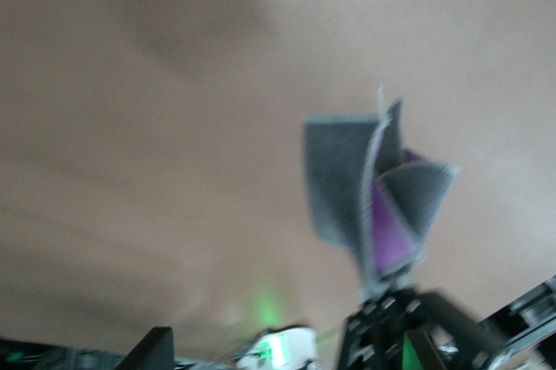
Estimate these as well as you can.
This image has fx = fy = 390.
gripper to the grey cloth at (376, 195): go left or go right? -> Right.
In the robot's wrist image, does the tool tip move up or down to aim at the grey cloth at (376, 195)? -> Up.
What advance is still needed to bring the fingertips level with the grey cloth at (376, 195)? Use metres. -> Approximately 0.117 metres.
